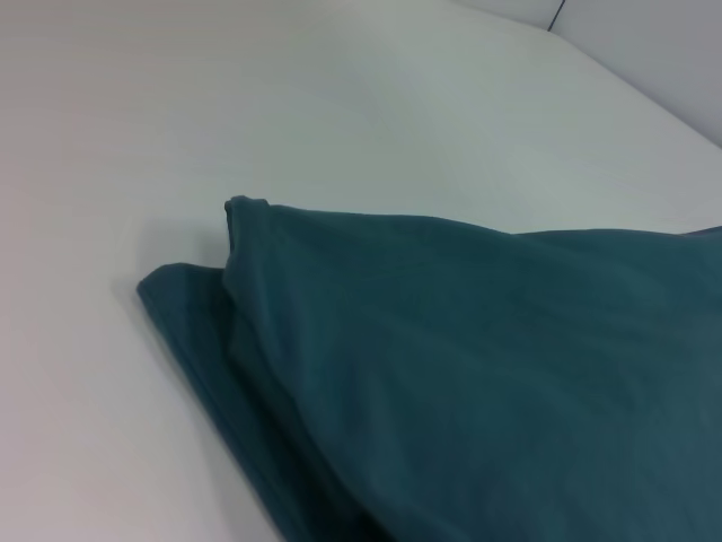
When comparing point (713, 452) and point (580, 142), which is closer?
point (713, 452)

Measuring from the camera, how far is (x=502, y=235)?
1.402 ft

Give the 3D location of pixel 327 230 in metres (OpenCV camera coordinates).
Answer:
(-0.013, -0.023, 0.354)

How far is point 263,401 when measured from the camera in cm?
26.1

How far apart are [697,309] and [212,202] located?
0.33 metres

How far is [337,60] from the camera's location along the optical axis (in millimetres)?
637

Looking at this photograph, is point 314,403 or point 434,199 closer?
point 314,403

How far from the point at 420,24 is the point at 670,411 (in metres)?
0.66

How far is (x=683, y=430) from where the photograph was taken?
0.35m

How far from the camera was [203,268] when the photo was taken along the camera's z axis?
0.988 ft

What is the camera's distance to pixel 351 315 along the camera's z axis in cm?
31.6

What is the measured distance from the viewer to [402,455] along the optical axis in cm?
25.6

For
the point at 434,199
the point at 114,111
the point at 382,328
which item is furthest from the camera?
the point at 434,199

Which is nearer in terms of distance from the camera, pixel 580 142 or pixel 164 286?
pixel 164 286

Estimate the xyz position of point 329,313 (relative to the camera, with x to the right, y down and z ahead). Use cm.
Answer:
(-1.1, 1.7, 30.9)

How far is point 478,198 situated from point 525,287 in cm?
11.7

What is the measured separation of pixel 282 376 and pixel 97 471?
7.5 centimetres

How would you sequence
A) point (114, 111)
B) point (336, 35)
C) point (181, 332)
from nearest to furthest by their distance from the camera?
point (181, 332), point (114, 111), point (336, 35)

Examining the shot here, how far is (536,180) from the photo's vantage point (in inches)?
22.59

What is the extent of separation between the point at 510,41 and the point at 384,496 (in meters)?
0.90

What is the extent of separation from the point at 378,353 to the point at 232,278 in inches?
2.81

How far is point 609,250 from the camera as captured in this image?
502mm

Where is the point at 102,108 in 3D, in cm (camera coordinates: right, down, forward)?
(-14.5, -9.6, 40.0)
